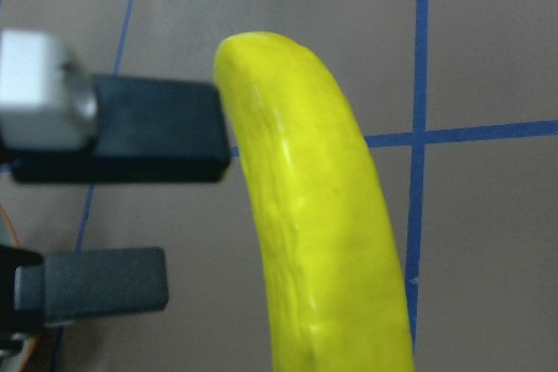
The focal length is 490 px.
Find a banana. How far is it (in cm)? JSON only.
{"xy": [337, 303], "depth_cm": 10.6}
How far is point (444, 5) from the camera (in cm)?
38.4
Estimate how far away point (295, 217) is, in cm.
10.9
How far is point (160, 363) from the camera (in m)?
0.451
